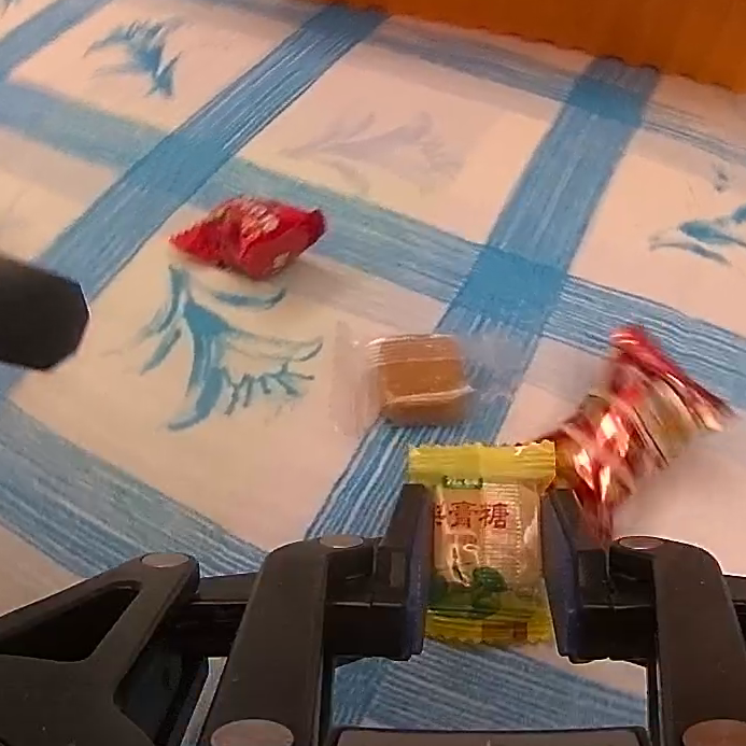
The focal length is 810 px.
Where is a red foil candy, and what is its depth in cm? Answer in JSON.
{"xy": [634, 417], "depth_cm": 18.4}
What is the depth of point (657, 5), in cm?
28.6
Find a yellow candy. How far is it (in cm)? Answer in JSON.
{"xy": [486, 545], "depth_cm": 13.2}
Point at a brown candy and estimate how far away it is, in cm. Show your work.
Position in the image: (419, 376)
Opposite edges: (371, 384), (467, 374)
Apparent span = sqrt((467 - 371)^2 + (384 - 374)^2) = 97 px
True span ≈ 2.3 cm
Distance = focal length * true span / apparent span = 810 * 2.3 / 97 = 19.2 cm
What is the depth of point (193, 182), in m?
0.243
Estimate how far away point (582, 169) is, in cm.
27.0
